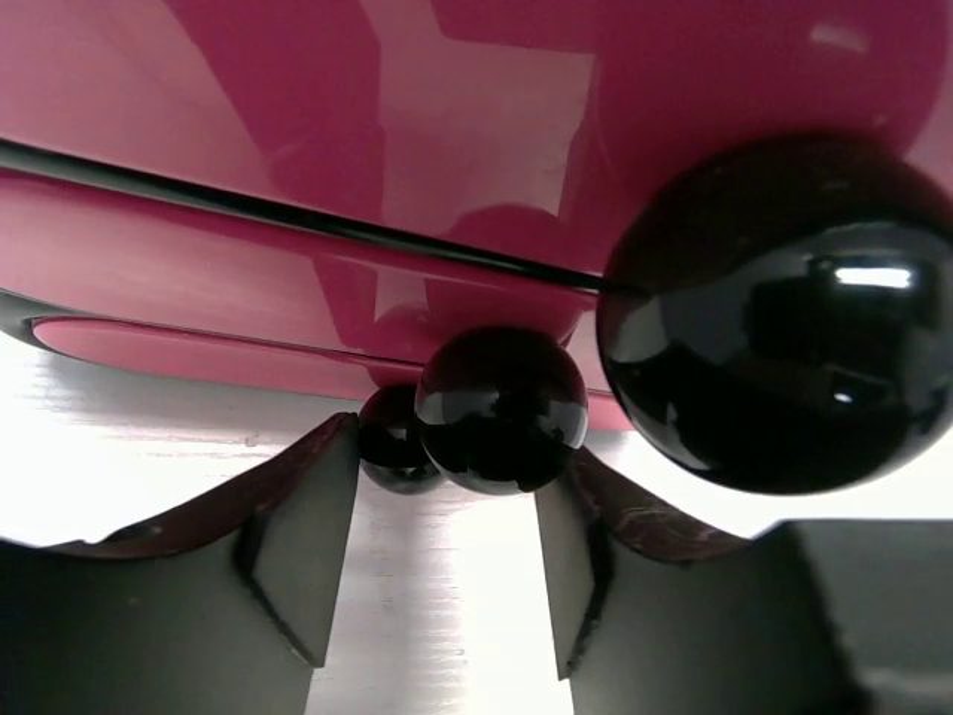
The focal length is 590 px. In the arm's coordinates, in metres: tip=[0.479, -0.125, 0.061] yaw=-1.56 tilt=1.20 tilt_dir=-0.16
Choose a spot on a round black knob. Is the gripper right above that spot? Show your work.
Round black knob: pixel (776, 312)
Where the gripper would land: (444, 428)
Offset right in the picture ≈ -0.003 m
Offset up in the picture ≈ -0.005 m (as if seen from straight overhead; perspective puts the point's pixel above the landing spot)
Picture right, in the arm's axes = (cos(yaw), sin(yaw)) = (cos(-1.56), sin(-1.56)) = (0.011, -1.000)
Picture up, in the arm's axes = (-sin(yaw), cos(yaw)) = (1.000, 0.011)
Move = offset right · picture right + offset up · picture up = -0.003 · (0.011, -1.000) + (-0.005) · (1.000, 0.011) = (-0.005, 0.003) m
Goal = tip + move = (0.479, -0.125) + (-0.005, 0.003) = (0.474, -0.122) m
Distance to move = √((-0.005)² + 0.003²) = 0.006 m
Lined up (within 0.02 m)? 0.006 < 0.02, so yes
